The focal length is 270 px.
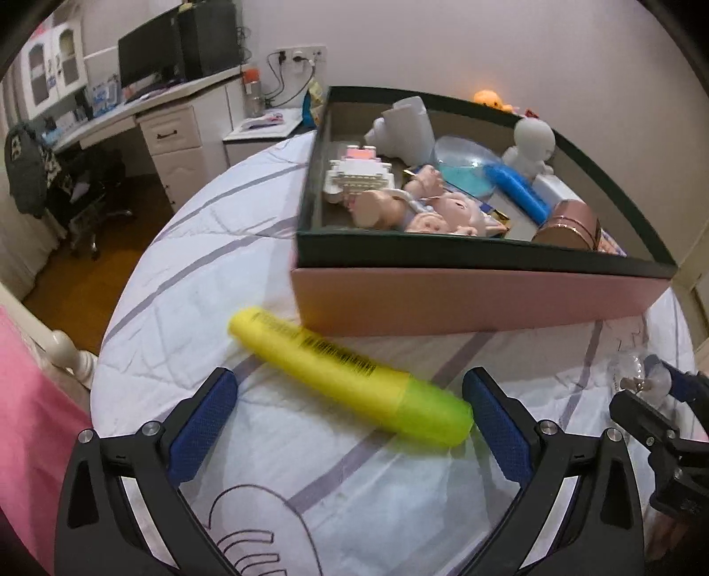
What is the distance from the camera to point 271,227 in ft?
0.53

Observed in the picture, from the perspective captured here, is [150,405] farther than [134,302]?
No

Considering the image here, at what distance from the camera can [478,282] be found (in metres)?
0.09

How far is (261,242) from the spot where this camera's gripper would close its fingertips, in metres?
0.08

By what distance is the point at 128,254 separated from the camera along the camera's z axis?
43.43 inches

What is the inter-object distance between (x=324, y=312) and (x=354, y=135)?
8.57 inches

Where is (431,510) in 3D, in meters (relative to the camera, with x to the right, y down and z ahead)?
(0.031, 0.081, 0.073)

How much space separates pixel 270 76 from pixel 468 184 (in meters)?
1.32

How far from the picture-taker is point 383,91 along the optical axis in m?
0.21

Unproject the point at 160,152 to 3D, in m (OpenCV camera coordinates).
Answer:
(-0.762, -0.566, 0.811)

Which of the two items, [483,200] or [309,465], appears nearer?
[309,465]

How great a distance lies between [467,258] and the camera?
0.08 m

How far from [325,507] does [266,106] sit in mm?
1492

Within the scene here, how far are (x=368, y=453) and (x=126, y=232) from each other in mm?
1783

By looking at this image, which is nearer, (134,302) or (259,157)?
(134,302)

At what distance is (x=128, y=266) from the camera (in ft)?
3.46

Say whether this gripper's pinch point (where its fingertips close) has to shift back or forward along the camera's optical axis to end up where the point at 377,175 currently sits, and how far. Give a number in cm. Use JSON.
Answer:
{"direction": "forward", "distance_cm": 2.0}

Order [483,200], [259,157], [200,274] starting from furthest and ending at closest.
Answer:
[259,157] > [483,200] > [200,274]

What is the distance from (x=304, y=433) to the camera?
92 mm

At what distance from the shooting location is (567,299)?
0.330 ft

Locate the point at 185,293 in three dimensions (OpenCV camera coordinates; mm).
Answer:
(-86, 1, 127)

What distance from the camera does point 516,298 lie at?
99mm

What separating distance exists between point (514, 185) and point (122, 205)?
6.532 feet

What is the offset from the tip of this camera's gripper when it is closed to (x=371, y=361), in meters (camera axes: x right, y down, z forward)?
(0.009, -0.009, -0.033)

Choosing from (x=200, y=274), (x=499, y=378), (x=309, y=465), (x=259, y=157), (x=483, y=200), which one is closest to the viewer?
(x=309, y=465)

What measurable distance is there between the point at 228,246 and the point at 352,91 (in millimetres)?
194

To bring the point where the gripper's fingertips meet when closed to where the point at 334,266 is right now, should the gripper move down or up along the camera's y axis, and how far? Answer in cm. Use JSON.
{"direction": "up", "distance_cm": 4.2}
